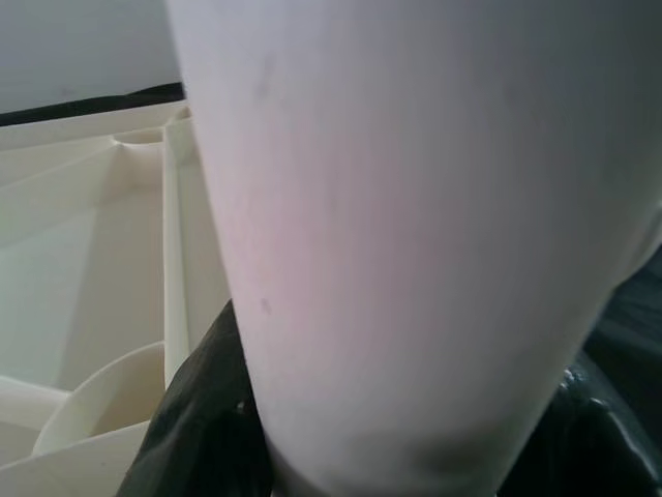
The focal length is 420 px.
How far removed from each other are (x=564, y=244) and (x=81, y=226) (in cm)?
25.5

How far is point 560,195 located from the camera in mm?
45

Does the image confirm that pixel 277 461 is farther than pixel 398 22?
Yes

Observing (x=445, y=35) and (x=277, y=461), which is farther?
(x=277, y=461)

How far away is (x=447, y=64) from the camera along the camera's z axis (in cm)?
4.0

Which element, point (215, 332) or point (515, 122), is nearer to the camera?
point (515, 122)

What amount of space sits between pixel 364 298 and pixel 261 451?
0.097 feet

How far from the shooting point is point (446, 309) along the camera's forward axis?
5.0cm

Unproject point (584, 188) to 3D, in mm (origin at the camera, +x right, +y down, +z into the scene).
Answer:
(27, -6, 45)

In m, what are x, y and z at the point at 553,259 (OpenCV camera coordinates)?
(0.026, 0.002, 0.048)

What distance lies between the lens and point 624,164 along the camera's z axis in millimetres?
44

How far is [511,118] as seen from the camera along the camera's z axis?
0.04 meters

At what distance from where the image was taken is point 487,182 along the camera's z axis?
0.144 feet

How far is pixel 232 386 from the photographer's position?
59 millimetres

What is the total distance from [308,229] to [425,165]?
16mm

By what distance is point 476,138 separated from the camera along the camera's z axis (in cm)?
4.2

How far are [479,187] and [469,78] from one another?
0.036 feet

